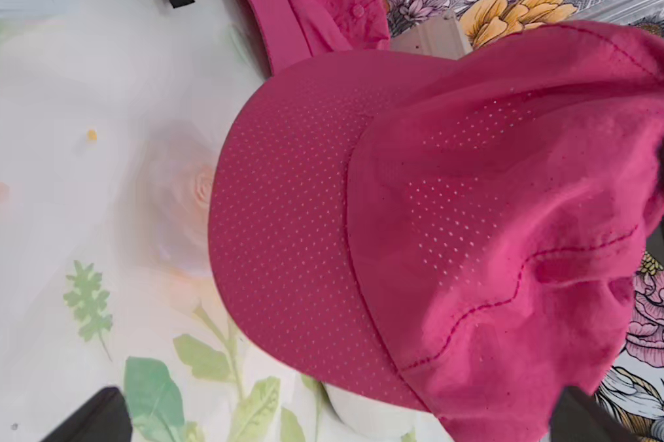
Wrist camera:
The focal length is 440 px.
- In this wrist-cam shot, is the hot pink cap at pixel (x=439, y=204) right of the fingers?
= yes
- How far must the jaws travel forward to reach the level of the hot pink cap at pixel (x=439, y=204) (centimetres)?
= 7.5
